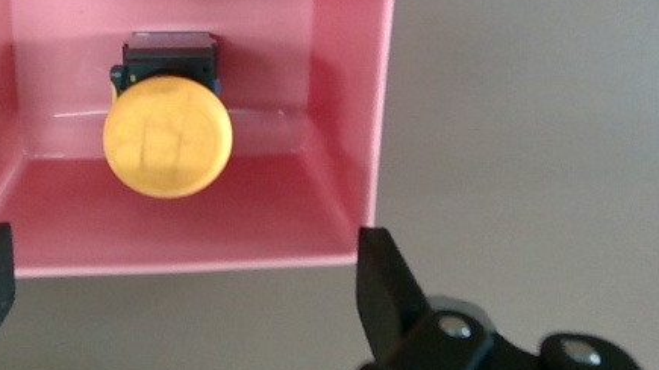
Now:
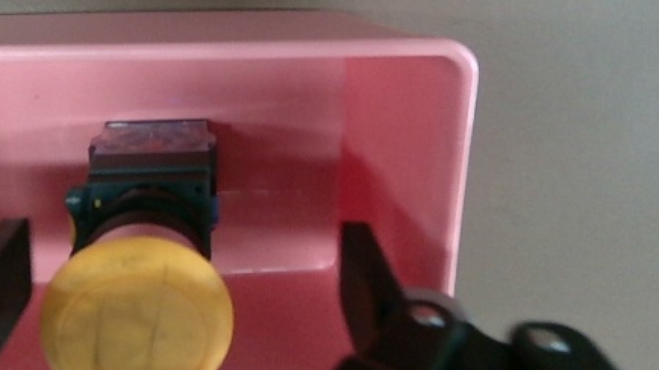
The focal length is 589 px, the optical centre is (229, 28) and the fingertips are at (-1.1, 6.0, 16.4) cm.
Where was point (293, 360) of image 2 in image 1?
[275, 206]
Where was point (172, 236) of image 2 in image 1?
[192, 80]
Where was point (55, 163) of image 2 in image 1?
[94, 64]
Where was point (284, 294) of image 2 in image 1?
[266, 168]
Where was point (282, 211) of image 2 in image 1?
[265, 110]
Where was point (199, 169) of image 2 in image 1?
[205, 56]
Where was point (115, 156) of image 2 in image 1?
[143, 49]
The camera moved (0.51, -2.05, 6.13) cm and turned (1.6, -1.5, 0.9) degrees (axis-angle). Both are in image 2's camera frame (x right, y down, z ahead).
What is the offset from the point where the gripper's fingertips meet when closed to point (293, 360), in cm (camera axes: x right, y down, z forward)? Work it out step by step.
In image 1: (275, 206)
Lens distortion: small
Without the rotation = (275, 206) rotated by (-1.6, 1.5, -0.9) degrees = (294, 224)
Parallax in y = 224 - 360 = -136 px
Pixels from centre = 224 - 28 = 196 px
Depth = (focal length × move down - pixels from centre × move ahead) / parallax = (589 × (-2.05) - 196 × 6.13) / (-136) = (-1207.45 - 1201.48) / (-136) = -2408.93 / (-136) = 17.7 cm
Right of the camera = (x - centre x) × depth / focal length = (293 - 229) × 17.7 / 589 = 1.9 cm
Down from the camera = (y - centre y) × depth / focal length = (360 - 28) × 17.7 / 589 = 10.0 cm
Offset = (right, down, depth) - fingertips = (1.9, 10.0, 17.7) - (-1.1, 6.0, 16.4) = (3.0, 4.0, 1.3) cm
Between the fingers? no
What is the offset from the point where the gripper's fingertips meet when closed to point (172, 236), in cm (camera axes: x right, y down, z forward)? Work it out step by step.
In image 1: (192, 80)
Lens distortion: small
Without the rotation = (192, 80) rotated by (-1.6, 1.5, -0.9) degrees = (208, 97)
Parallax in y = 97 - 236 = -139 px
Pixels from centre = 97 - 28 = 69 px
Depth = (focal length × move down - pixels from centre × move ahead) / parallax = (589 × (-2.05) - 69 × 6.13) / (-139) = (-1207.45 - 422.97) / (-139) = -1630.42 / (-139) = 11.7 cm
Right of the camera = (x - centre x) × depth / focal length = (172 - 229) × 11.7 / 589 = -1.1 cm
Down from the camera = (y - centre y) × depth / focal length = (236 - 28) × 11.7 / 589 = 4.1 cm
Offset = (right, down, depth) - fingertips = (-1.1, 4.1, 11.7) - (-1.1, 6.0, 16.4) = (0.0, -1.9, -4.7) cm
Between the fingers? no
